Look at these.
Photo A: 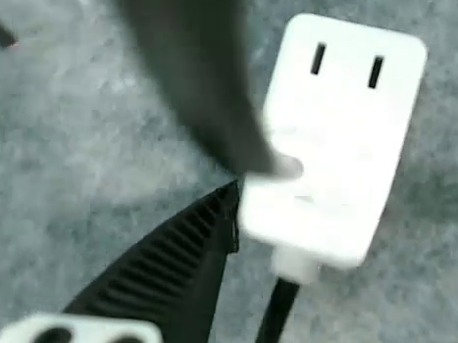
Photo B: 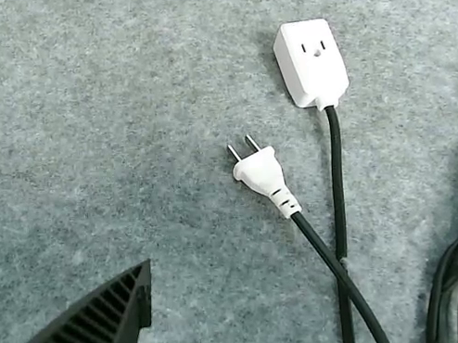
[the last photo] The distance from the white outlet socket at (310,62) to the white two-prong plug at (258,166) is 2.9 in.
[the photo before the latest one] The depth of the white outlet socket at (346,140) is 3.8 in.
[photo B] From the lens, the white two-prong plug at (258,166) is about 8.6 in away.
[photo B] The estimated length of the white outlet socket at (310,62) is 2.1 in.
